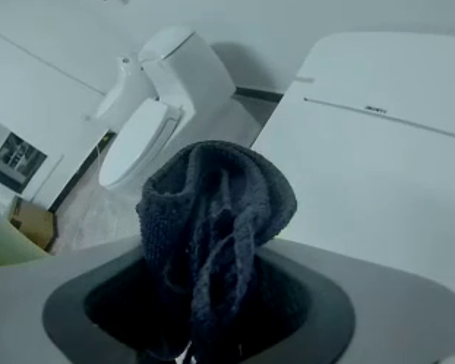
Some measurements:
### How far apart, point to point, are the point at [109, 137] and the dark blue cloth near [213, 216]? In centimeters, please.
263

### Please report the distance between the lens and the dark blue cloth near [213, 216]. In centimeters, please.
9

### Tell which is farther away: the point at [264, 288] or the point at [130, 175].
point at [130, 175]

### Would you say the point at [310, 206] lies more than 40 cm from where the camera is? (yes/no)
No

